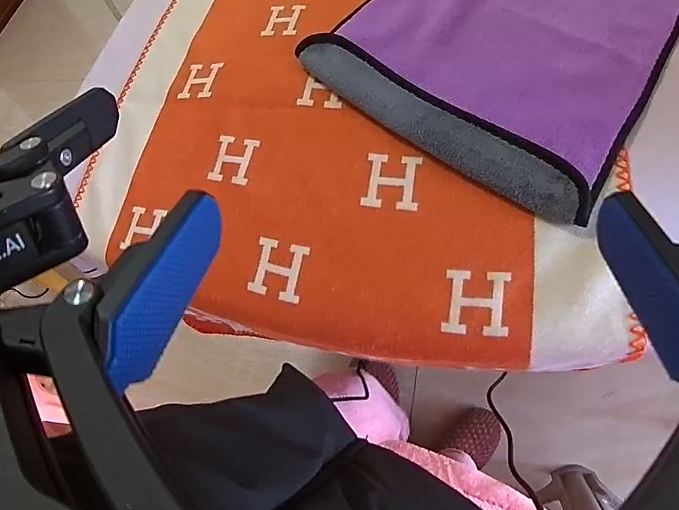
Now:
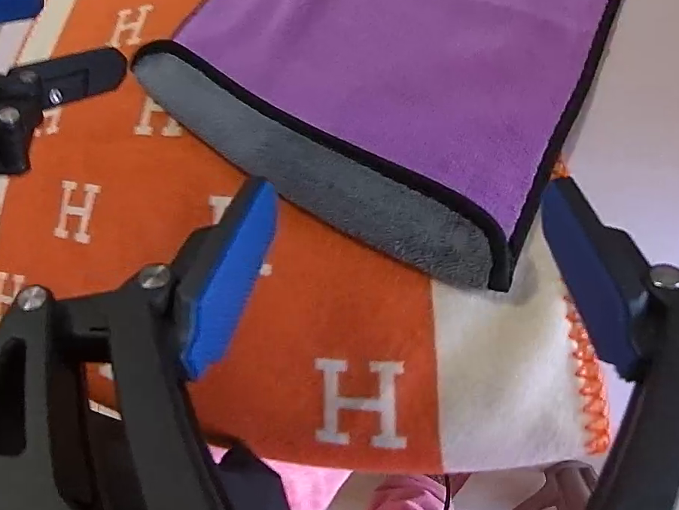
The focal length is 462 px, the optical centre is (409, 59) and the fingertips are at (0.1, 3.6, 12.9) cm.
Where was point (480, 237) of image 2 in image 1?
[572, 188]
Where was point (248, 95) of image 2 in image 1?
[405, 82]
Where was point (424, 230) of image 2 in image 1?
[535, 181]
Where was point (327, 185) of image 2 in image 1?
[468, 149]
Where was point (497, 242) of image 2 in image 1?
[584, 191]
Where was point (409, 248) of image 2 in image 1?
[524, 193]
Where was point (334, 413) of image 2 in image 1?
[457, 309]
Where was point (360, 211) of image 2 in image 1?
[493, 167]
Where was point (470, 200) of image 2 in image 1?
[568, 162]
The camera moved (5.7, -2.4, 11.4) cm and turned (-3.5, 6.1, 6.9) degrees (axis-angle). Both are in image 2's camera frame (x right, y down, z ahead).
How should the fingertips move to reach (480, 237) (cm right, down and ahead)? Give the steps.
Match in image 1: (572, 188)
Lens distortion: large, but it mostly cancels out here
With the camera's turn undone = (572, 188) rotated by (3.5, -6.1, -6.9) degrees = (529, 138)
Shift in y = 138 − 237 = -99 px
Pixels from centre = 138 − 59 = 79 px
Depth = (focal length × move down − pixels from centre × move ahead) / shift = (462 × (-2.4) − 79 × 11.4) / (-99) = (-1108.8 − 900.6) / (-99) = -2009.4 / (-99) = 20.3 cm
Right of the camera ≈ 3.3 cm
Down from the camera ≈ 8.3 cm
From the fingertips = (right, down, depth) − fingertips = (3.3, 8.3, 20.3) − (0.1, 3.6, 12.9) = (3.2, 4.7, 7.4) cm
Is that point where the fingertips would close? no
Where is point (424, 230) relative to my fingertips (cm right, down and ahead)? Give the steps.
Match in image 1: (535, 181)
Lens distortion: small
With the camera's turn undone = (535, 181) rotated by (3.5, -6.1, -6.9) degrees = (494, 136)
Shift in y = 136 − 230 = -94 px
Pixels from centre = 136 − 59 = 77 px
Depth = (focal length × move down − pixels from centre × move ahead) / shift = (462 × (-2.4) − 77 × 11.4) / (-94) = (-1108.8 − 877.8) / (-94) = -1986.6 / (-94) = 21.1 cm
Right of the camera ≈ 0.7 cm
Down from the camera ≈ 8.2 cm
From the fingertips = (right, down, depth) − fingertips = (0.7, 8.2, 21.1) − (0.1, 3.6, 12.9) = (0.6, 4.6, 8.2) cm
Is that point where the fingertips would close? no
